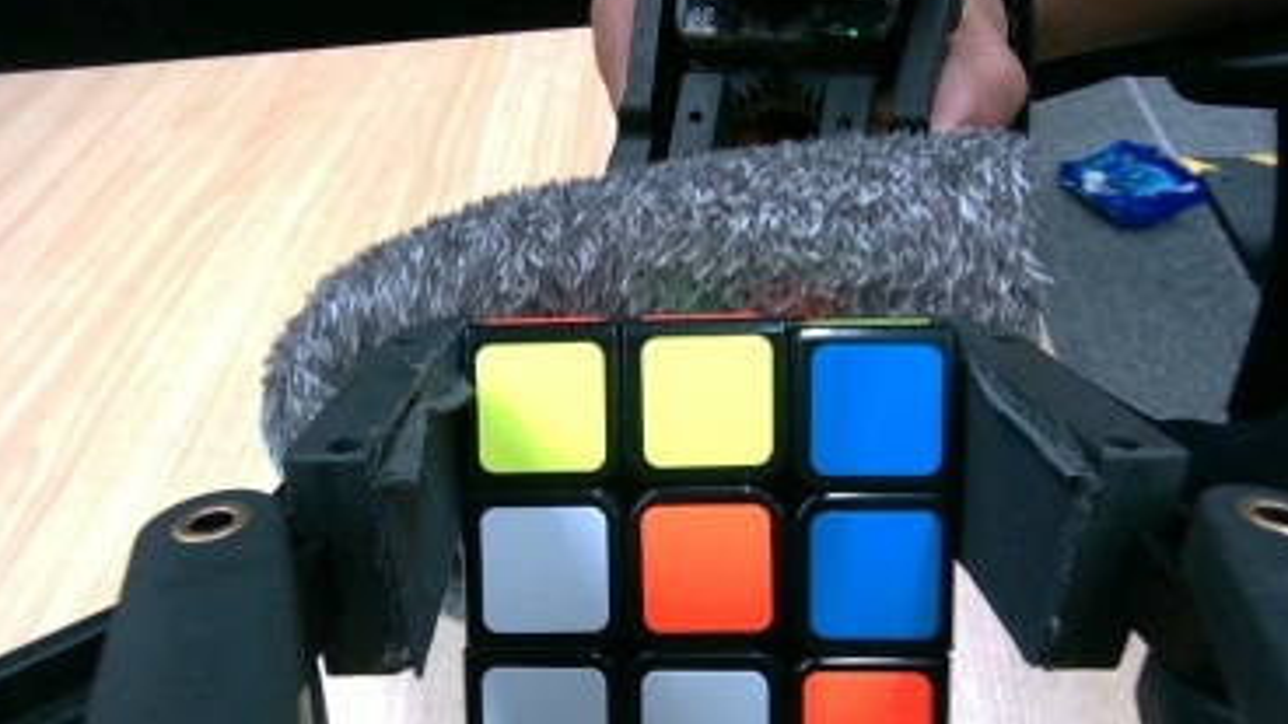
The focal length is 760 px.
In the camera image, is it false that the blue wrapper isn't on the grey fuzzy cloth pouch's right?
yes
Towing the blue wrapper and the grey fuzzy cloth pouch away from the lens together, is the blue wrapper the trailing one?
no
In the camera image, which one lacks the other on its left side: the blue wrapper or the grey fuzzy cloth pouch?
the grey fuzzy cloth pouch
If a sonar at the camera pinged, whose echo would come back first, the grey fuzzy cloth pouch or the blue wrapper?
the grey fuzzy cloth pouch
